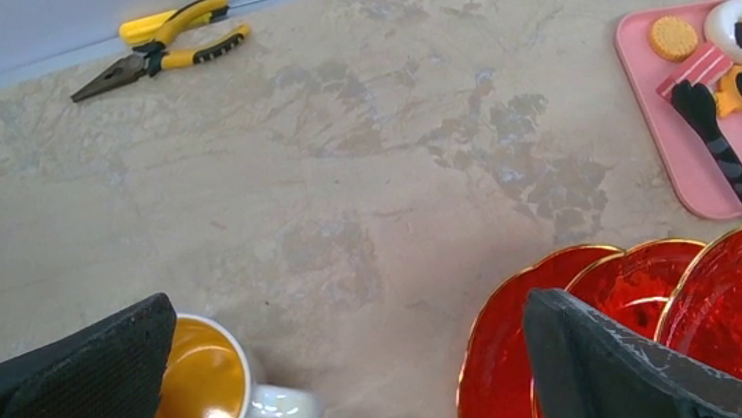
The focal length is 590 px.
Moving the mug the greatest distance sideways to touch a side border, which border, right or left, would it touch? right
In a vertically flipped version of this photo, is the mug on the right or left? left
